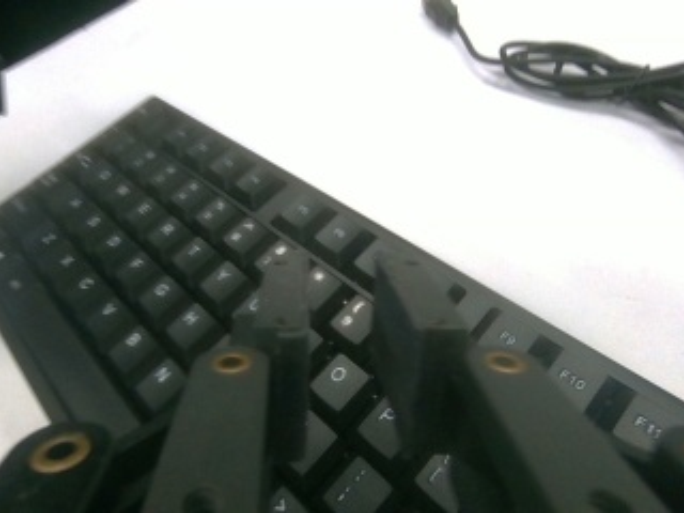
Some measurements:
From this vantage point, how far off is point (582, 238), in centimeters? 18.5 centimeters
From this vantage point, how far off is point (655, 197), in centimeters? 19.2 centimeters
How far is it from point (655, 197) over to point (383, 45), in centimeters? 17.0 centimeters
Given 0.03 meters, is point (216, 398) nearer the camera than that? nope
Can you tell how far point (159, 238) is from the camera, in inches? 7.1 inches
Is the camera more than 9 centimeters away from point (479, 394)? nope
